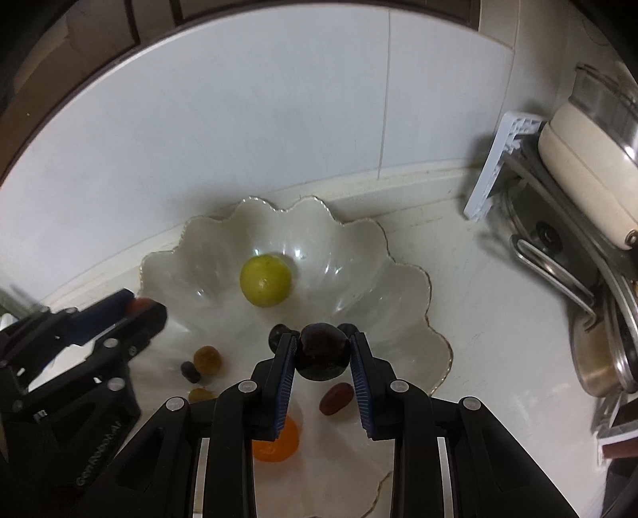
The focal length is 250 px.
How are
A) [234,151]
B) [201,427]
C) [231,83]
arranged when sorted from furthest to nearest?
[234,151]
[231,83]
[201,427]

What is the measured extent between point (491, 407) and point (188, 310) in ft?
1.072

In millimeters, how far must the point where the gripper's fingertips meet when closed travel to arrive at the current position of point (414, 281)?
92

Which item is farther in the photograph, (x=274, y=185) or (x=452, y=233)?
(x=452, y=233)

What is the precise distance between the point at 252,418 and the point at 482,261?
30.4 centimetres

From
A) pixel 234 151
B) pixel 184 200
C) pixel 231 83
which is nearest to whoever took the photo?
pixel 231 83

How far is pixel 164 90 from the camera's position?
11.9 cm

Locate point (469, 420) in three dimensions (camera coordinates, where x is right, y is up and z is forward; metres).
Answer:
(0.046, -0.046, 0.057)

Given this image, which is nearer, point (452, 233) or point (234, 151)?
point (234, 151)

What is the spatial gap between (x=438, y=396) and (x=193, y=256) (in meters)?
0.277

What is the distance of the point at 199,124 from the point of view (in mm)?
158

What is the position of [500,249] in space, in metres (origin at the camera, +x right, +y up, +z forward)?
(0.243, 0.034, 0.271)

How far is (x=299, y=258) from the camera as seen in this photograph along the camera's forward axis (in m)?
0.240

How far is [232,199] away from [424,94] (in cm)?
23.1

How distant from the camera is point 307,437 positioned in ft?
0.570

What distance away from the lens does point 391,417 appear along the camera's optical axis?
6.8cm

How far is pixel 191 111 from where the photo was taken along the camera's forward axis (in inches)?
5.71

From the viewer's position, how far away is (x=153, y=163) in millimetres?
167

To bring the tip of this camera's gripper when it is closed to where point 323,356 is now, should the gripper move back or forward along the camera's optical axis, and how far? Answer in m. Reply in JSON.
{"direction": "back", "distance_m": 0.022}

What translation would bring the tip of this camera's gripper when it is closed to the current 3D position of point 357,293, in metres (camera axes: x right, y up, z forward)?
(0.030, 0.019, 0.090)

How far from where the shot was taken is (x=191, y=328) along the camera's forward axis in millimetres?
225

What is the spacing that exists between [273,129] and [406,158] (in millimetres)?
161

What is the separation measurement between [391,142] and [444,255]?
0.476 ft

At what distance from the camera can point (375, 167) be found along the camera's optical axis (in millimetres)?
258

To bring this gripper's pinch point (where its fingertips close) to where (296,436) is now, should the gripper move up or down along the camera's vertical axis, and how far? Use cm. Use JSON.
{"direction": "down", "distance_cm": 8.6}

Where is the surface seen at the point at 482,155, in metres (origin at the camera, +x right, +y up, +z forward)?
(0.237, 0.176, 0.276)

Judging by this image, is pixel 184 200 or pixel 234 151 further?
pixel 184 200
